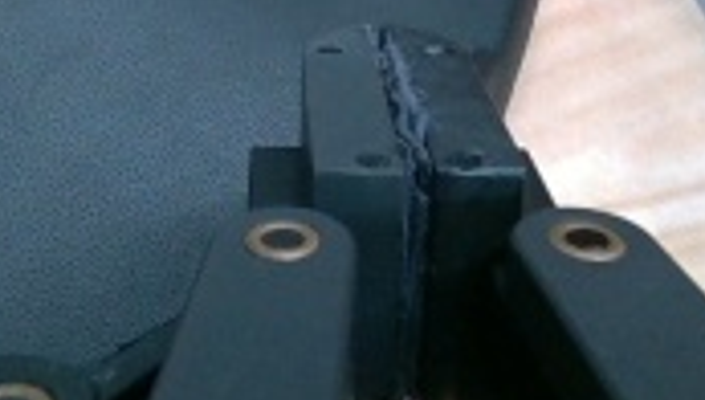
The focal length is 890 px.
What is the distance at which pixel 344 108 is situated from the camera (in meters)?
0.093

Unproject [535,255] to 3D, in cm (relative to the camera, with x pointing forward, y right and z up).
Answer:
(7.4, 1.5, -0.4)

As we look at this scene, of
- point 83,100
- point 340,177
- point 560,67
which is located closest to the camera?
point 340,177

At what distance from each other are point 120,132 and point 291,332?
0.281ft

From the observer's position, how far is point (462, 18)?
0.549 feet

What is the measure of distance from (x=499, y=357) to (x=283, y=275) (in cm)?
2.5

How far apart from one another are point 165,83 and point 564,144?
7.8 cm

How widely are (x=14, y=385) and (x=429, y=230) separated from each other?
0.129 feet

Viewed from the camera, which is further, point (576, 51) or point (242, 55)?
point (576, 51)

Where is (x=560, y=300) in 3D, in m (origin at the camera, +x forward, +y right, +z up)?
(0.069, 0.015, -0.007)

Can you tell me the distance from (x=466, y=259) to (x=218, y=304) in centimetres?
2.7

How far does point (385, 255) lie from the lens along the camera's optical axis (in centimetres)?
8.3

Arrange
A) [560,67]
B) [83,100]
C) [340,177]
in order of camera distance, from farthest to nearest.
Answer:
[560,67] > [83,100] > [340,177]

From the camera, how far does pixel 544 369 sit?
71mm

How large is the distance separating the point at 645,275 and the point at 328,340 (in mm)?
26

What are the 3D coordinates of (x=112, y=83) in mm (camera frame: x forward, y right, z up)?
(145, -41, 20)

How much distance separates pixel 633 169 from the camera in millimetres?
177

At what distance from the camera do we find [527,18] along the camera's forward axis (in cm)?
17.2

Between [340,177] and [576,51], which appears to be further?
[576,51]

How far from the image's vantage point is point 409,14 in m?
0.165

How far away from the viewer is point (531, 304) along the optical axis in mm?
73

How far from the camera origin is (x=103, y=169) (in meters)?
0.137
